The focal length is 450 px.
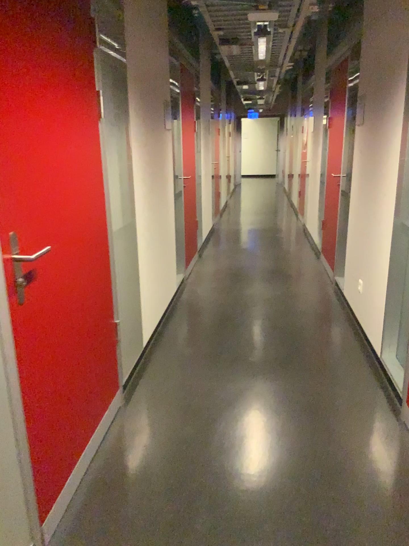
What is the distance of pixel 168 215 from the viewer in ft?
13.4

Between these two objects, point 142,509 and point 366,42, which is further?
point 366,42

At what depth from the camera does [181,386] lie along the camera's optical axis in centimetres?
270

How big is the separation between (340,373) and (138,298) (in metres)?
1.35

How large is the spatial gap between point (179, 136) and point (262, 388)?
8.80ft

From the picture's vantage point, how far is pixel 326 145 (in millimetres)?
4887

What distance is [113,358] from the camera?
240 centimetres

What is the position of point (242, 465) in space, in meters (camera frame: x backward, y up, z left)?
(-2.02, -0.88, -0.17)

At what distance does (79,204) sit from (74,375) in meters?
0.71

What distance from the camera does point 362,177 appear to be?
3.20 m

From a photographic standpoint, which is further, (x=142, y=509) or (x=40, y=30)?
(x=142, y=509)

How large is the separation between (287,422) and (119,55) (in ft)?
6.85

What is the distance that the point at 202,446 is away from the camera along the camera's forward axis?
2.16 meters

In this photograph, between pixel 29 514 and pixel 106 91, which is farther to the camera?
pixel 106 91

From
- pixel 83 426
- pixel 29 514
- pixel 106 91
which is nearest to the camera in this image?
pixel 29 514

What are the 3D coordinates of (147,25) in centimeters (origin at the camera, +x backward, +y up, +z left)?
(-302, 160, 38)

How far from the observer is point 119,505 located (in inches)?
71.4

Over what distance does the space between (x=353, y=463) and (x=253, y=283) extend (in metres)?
2.60

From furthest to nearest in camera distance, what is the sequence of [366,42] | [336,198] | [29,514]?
[336,198], [366,42], [29,514]

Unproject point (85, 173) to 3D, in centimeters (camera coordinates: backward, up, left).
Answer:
(-197, 41, 51)

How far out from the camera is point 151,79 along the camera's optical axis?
10.2 feet

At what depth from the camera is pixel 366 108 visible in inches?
119

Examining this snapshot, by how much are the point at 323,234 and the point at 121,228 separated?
291 centimetres
